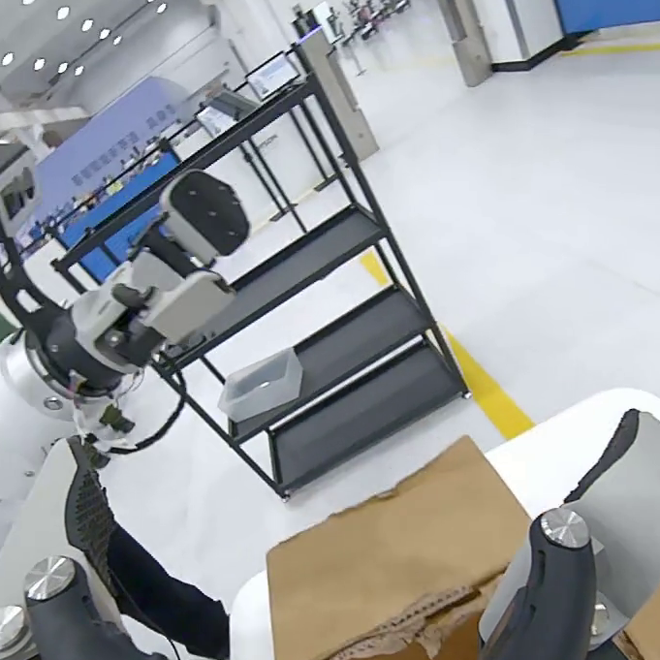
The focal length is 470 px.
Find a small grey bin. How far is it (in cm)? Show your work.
Pixel: (262, 380)
Opposite edges: (220, 408), (302, 368)
Apparent span = √((302 − 220)² + (408 − 368)²) = 91 px
Real span ≈ 30.4 cm
Depth = focal length × real span ÷ apparent span = 470 × 30.4 ÷ 91 = 157.0 cm
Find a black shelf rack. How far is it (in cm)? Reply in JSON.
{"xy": [329, 332], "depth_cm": 169.9}
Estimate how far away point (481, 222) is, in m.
2.447
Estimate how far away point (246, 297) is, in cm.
138.0
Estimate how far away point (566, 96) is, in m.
3.042
